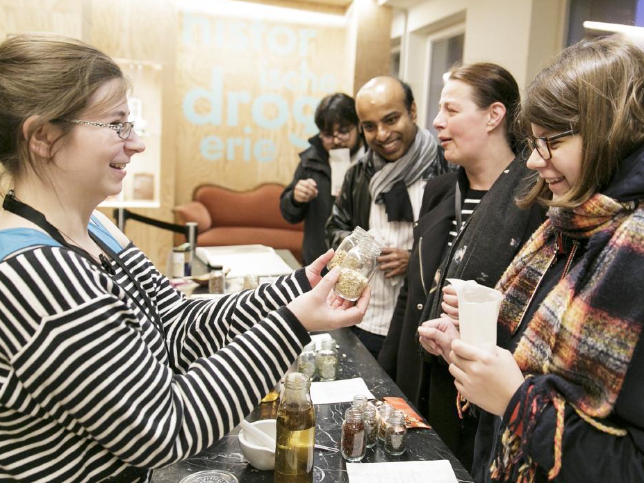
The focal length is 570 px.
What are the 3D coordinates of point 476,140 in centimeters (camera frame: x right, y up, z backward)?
(52, 34, -187)

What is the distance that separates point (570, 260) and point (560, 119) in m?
0.29

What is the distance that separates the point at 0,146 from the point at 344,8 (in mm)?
5999

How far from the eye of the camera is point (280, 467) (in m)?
1.17

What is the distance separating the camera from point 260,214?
251 inches

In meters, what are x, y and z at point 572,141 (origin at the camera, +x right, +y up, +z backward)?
(0.49, 0.20, -1.08)

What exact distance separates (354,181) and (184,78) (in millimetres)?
3965

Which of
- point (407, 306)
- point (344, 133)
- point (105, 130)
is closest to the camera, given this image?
point (105, 130)

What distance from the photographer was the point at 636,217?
3.08 feet

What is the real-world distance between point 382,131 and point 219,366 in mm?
1766

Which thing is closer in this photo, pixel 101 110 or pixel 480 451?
pixel 101 110

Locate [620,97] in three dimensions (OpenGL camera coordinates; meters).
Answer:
(0.55, 0.27, -1.01)

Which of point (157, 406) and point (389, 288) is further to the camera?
point (389, 288)

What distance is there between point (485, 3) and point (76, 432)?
4463 millimetres

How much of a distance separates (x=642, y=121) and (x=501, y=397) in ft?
1.86

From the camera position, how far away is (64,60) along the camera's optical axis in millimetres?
998

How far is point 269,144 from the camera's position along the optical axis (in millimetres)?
6467

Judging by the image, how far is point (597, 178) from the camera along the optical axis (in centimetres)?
104

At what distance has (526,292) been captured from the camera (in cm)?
128

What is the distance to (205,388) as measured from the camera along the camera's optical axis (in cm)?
98

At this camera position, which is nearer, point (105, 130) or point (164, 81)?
point (105, 130)

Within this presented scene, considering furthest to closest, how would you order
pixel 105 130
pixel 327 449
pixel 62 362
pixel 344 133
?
pixel 344 133, pixel 327 449, pixel 105 130, pixel 62 362

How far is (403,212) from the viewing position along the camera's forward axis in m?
2.45
